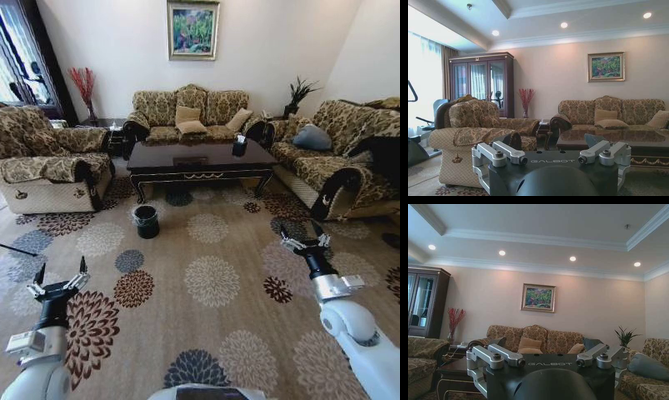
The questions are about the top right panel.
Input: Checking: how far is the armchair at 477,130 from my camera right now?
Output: Approximately 63.3 inches
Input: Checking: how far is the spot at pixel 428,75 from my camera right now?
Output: Approximately 138.9 inches
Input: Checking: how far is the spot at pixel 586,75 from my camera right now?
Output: Approximately 144.8 inches
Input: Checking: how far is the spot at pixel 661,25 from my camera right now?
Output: Approximately 132.7 inches
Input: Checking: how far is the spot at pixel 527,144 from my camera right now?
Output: Approximately 75.4 inches
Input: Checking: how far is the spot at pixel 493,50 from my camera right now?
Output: Approximately 162.6 inches
